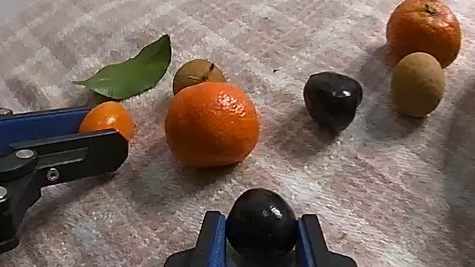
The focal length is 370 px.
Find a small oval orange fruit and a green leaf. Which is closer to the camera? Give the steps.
Small oval orange fruit: pixel (212, 127), depth ~ 13.5 cm
Green leaf: pixel (126, 78), depth ~ 19.0 cm
Depths: 13.5 < 19.0
Closer: small oval orange fruit
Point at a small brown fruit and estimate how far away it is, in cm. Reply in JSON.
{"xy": [418, 81], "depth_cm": 14.7}
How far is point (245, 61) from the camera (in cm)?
19.3
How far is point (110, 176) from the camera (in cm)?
15.6
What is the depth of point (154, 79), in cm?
18.9
